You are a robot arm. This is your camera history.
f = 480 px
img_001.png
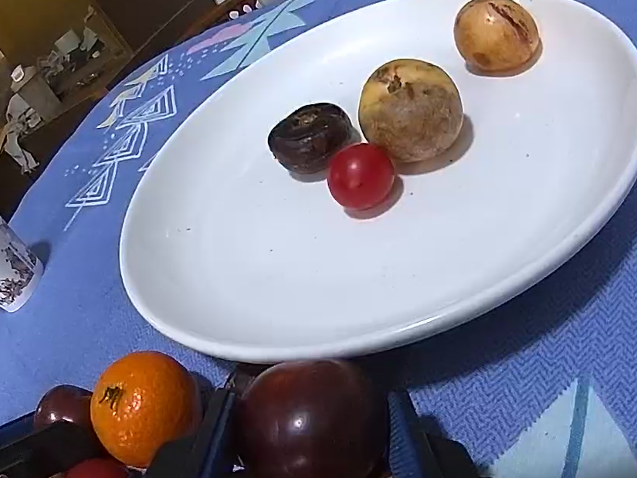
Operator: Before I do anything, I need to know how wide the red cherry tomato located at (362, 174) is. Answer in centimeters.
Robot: 2.8
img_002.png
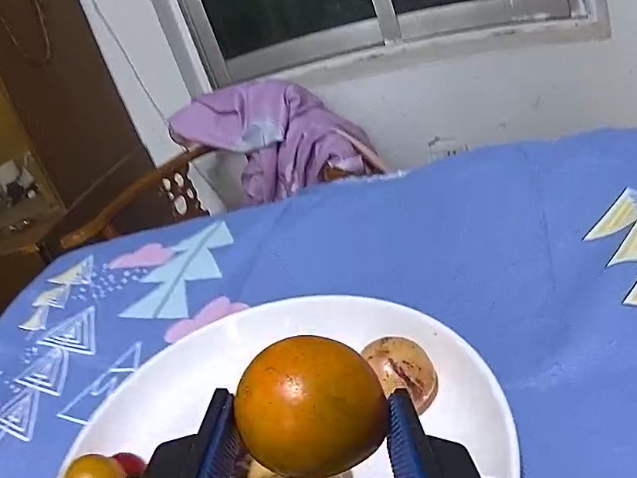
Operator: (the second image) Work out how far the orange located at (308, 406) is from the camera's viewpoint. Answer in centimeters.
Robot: 10.3
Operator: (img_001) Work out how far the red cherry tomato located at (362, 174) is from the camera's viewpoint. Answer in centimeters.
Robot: 18.3
